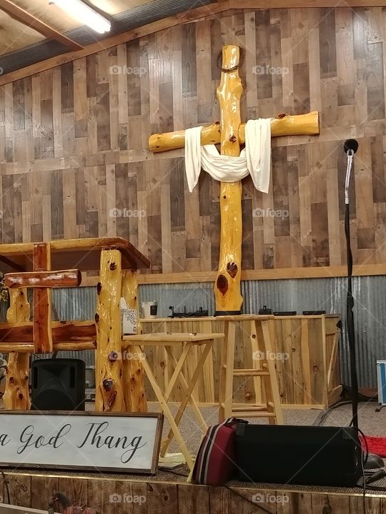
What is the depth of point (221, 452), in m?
3.24
